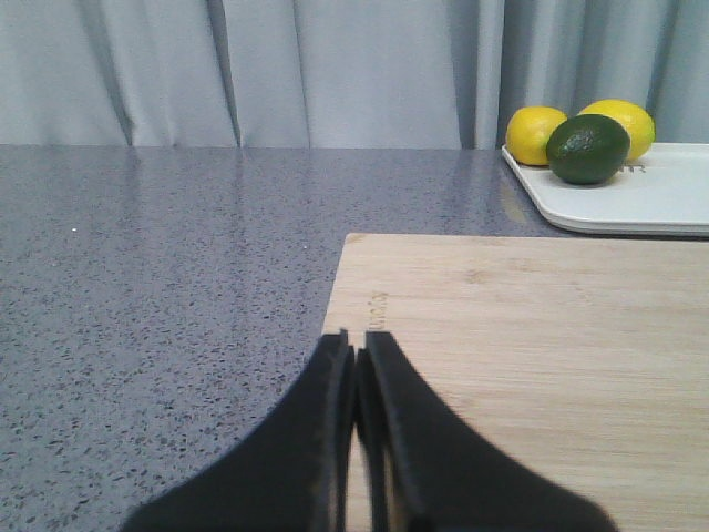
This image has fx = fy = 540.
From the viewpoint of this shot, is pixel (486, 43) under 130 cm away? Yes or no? yes
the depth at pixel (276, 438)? 7.6 cm
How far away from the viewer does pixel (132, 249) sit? 39.9 cm
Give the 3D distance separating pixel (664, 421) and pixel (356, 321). 13.5 cm
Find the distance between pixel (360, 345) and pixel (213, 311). 10.7 cm
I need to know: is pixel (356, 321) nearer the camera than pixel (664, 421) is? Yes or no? no
